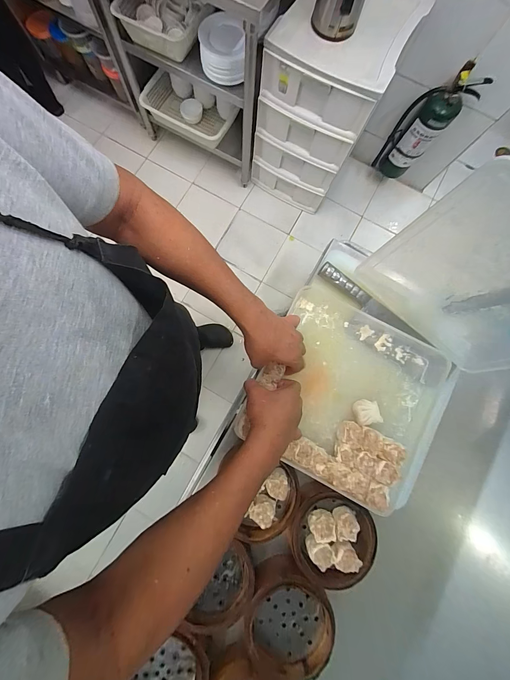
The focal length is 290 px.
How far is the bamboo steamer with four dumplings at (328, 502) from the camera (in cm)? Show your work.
Edge pixels: (327, 487), (327, 590)
Physical size ≈ 18.0 cm
Size in pixels = 590 − 487 = 103 px
Depth = focal length × physical size / size in pixels = 290 × 18.0 / 103 = 50.7 cm
